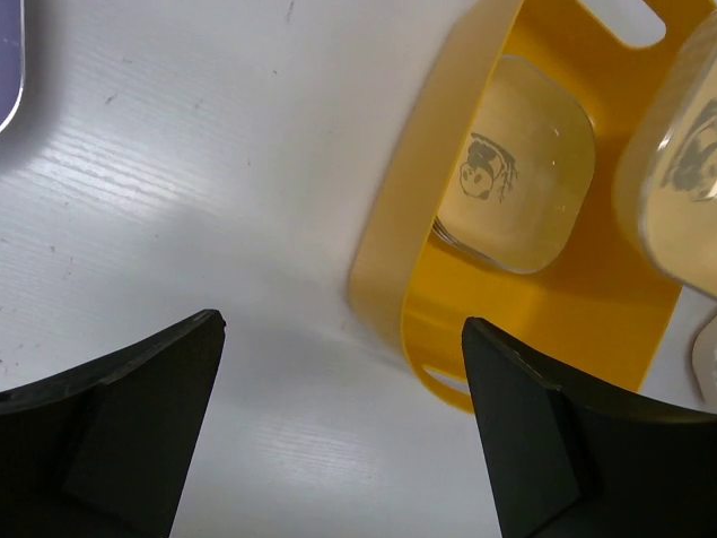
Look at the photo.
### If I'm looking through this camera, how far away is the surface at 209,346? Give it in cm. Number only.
13.9

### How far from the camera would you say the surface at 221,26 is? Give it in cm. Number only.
28.9

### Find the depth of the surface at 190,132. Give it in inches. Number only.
11.3

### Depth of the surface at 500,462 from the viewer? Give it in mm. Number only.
109

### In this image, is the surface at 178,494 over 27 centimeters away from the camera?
no

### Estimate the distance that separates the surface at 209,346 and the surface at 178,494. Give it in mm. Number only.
42

